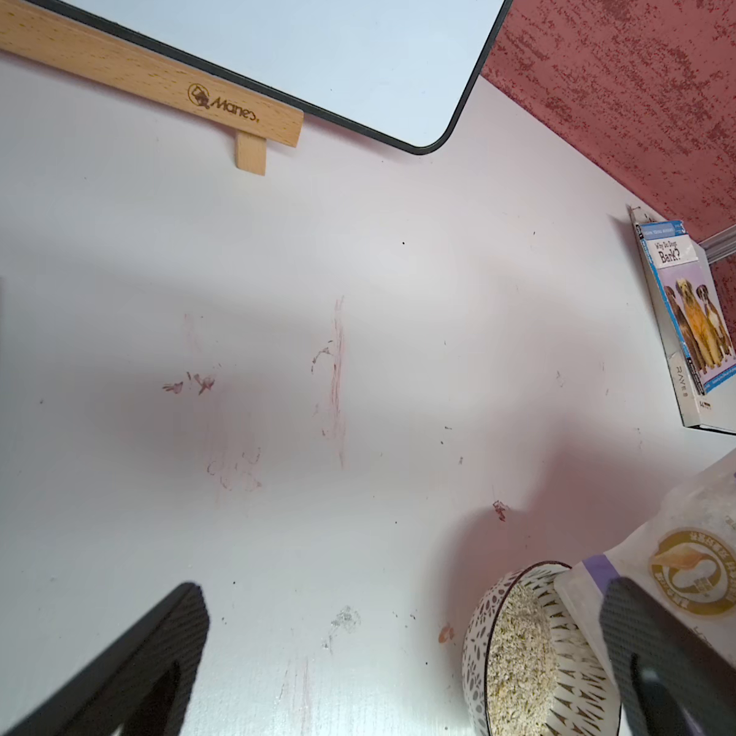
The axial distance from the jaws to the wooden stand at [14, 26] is 163 mm.
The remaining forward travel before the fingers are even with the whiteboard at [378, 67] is 251 mm.
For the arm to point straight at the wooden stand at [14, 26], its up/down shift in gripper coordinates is 131 mm up.
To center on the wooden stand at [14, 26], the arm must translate left.
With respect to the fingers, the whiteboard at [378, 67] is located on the left.
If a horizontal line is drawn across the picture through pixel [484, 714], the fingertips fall above it.
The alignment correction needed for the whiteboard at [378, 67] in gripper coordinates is 17 mm left and 128 mm up.
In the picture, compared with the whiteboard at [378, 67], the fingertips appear lower.
